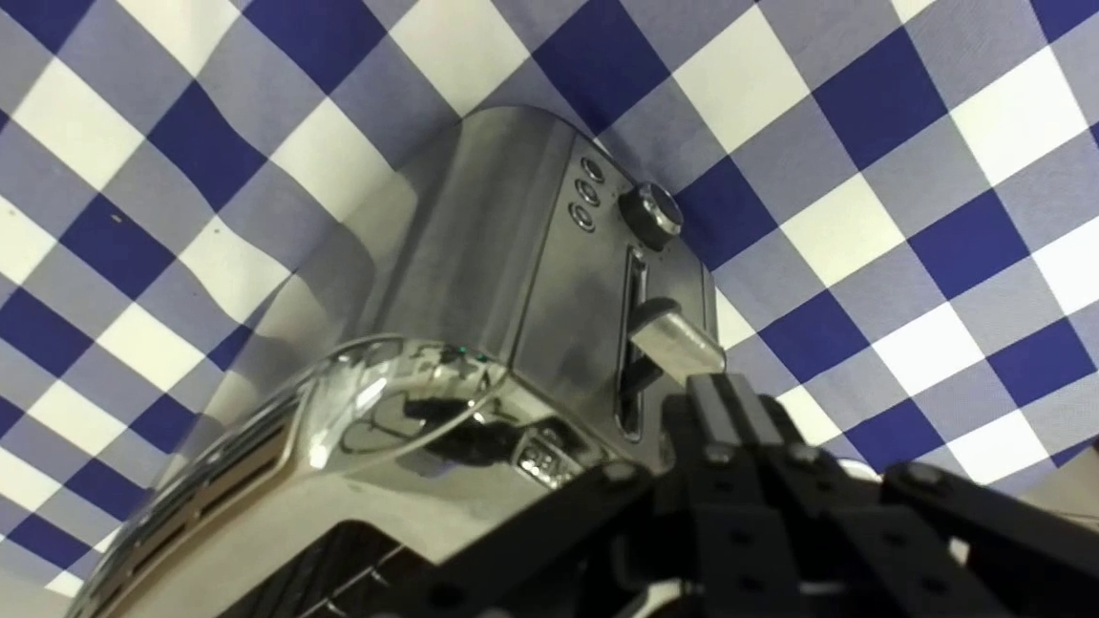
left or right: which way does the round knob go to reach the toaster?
left
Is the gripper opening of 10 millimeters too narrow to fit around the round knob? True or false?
True
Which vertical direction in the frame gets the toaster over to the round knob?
up
